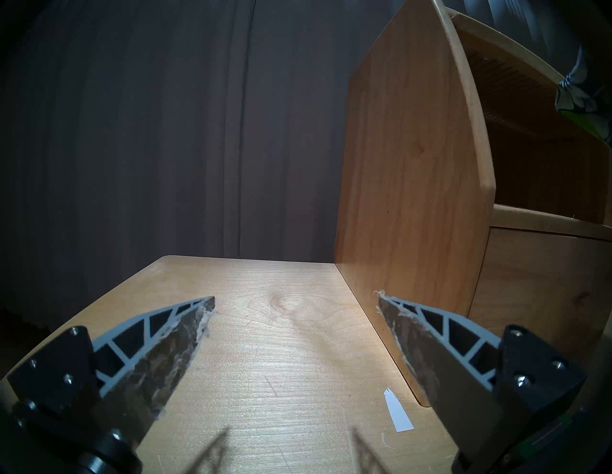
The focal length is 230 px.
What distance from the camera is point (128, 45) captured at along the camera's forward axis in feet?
2.499

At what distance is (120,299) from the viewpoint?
1.032ft

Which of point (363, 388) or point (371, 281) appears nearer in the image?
point (363, 388)

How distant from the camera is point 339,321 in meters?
0.300

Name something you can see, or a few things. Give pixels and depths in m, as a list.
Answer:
- cabinet (414, 182): 0.213 m

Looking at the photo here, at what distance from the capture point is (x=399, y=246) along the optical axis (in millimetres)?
238

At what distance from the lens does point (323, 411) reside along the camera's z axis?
0.172 meters

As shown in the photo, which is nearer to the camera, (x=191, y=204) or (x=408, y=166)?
(x=408, y=166)

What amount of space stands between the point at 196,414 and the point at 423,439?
0.175m

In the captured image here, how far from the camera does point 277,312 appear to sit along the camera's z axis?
1.030ft

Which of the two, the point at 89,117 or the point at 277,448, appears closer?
the point at 277,448

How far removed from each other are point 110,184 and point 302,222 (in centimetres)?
83.1

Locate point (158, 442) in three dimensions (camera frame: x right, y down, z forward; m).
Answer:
(-0.101, 0.146, 0.127)

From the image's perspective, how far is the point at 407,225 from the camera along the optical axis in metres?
0.225

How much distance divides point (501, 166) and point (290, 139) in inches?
28.18

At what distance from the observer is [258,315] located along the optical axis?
30.5 cm

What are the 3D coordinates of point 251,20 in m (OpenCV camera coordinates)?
(-0.213, -0.898, 0.824)

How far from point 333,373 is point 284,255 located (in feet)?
2.596
